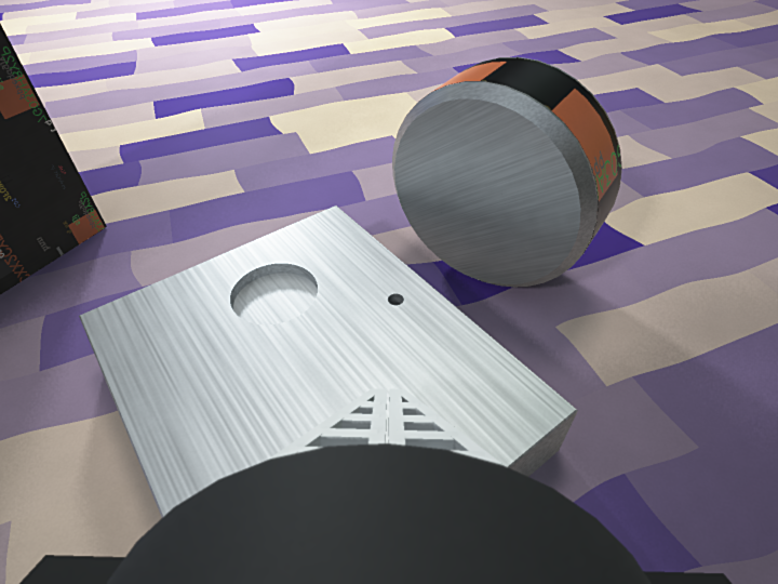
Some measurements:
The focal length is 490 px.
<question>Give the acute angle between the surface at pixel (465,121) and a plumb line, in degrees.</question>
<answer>0 deg</answer>
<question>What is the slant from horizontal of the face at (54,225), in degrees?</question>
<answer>90 deg</answer>
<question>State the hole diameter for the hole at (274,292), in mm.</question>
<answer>32 millimetres</answer>
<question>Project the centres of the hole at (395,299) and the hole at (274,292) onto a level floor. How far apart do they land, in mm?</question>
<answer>44 millimetres</answer>
